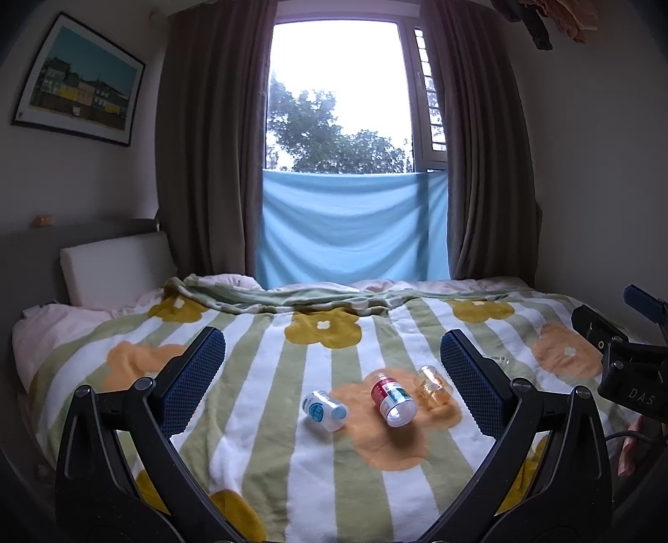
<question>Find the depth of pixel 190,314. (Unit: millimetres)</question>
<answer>Approximately 773 mm.</answer>
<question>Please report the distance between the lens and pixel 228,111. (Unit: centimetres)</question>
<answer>Approximately 104.0 cm.</answer>
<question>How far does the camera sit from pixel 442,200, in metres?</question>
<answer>Approximately 1.359 m.</answer>
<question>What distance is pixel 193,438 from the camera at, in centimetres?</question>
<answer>Approximately 33.1 cm.</answer>
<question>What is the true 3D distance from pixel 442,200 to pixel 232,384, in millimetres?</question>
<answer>Approximately 1350 mm.</answer>
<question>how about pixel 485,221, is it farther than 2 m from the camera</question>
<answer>No.</answer>
